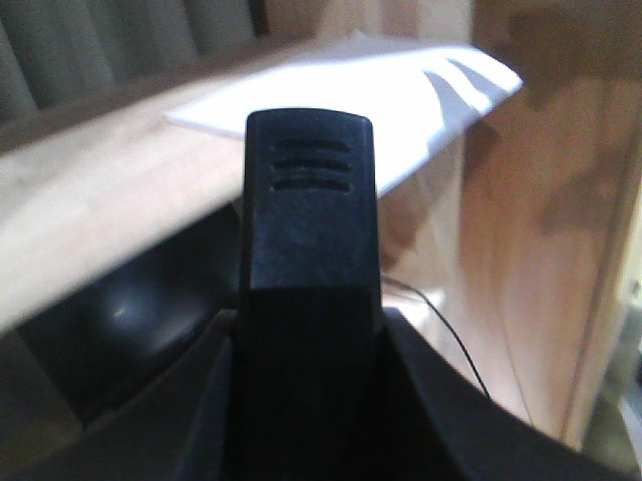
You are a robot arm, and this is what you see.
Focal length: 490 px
Query: What is the depth value of the small black stapler at (x=308, y=219) (centimeters)? Number only.
Result: 10.1
Query: What distance separates the small black stapler at (x=308, y=219) from the surface at (x=341, y=395) (centimeters)? Number only.
Result: 3.4
Query: Check which of the surface at (x=94, y=272) and the surface at (x=151, y=93) is farther from the camera.
Result: surface at (x=151, y=93)
Query: What depth does the camera see the surface at (x=393, y=261) at (centimeters)? Number only.
Result: 69.0
Query: Which object, the surface at (x=341, y=395) or the surface at (x=547, y=446), has more distance to the camera?
Result: surface at (x=341, y=395)
Query: Of the surface at (x=316, y=75) and the surface at (x=549, y=323), which is a longer way from the camera?
Result: surface at (x=549, y=323)
